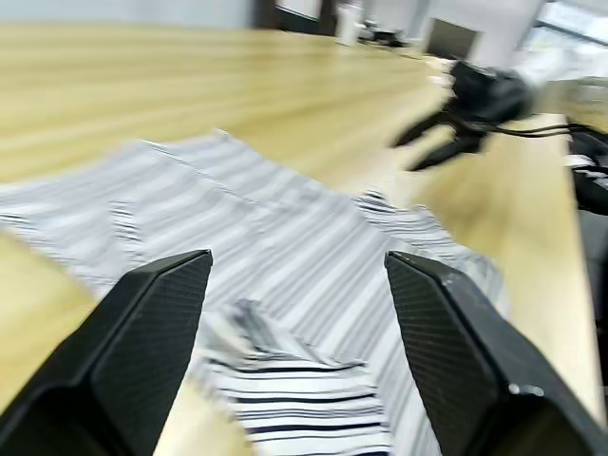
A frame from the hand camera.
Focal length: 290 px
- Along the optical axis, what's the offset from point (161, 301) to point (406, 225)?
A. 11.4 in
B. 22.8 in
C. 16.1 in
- A. 11.4 in
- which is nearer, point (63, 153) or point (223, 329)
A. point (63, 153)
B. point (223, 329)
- B. point (223, 329)
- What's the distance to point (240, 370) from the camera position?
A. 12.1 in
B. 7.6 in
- B. 7.6 in
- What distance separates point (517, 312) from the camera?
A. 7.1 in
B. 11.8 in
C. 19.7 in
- B. 11.8 in
